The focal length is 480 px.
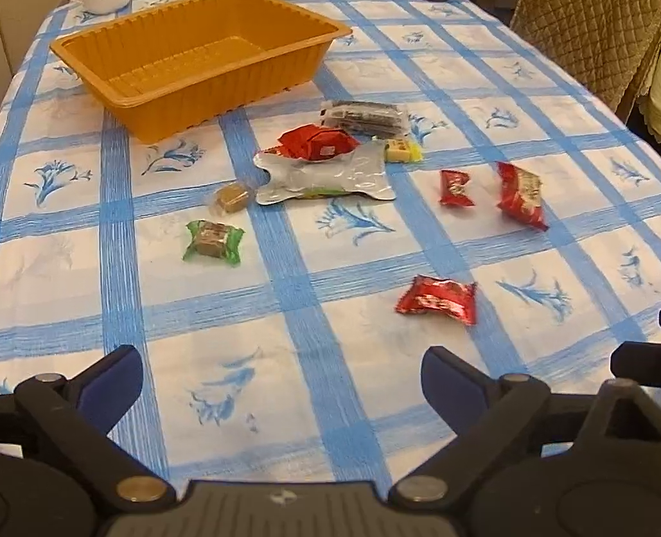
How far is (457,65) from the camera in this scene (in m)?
0.58

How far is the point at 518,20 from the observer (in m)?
1.08

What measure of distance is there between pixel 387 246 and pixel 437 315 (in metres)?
0.07

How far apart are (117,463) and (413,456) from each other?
221mm

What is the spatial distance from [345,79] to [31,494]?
1.739 feet

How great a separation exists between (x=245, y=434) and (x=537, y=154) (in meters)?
0.40

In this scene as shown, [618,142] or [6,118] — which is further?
[618,142]

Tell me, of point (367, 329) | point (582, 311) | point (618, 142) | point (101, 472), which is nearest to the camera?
point (101, 472)

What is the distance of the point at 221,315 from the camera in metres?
0.30

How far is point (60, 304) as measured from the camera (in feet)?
0.95

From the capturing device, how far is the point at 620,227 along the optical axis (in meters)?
0.40

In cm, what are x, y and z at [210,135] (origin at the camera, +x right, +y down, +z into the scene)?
(-11.1, -12.4, 42.6)

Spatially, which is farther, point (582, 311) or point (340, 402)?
point (582, 311)

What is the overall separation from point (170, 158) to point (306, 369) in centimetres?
23.1

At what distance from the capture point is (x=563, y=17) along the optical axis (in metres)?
0.96

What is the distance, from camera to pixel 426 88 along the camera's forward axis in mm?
524

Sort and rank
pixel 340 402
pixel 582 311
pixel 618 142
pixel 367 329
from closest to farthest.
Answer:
pixel 340 402 → pixel 367 329 → pixel 582 311 → pixel 618 142

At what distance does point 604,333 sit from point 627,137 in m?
0.34

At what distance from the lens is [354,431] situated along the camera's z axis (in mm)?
262

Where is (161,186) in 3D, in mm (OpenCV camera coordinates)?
(-139, -67, 374)

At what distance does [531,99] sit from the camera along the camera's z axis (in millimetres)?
544

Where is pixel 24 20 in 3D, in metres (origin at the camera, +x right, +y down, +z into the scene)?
(-0.979, -0.797, 1.167)

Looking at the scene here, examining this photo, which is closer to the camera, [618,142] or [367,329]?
[367,329]
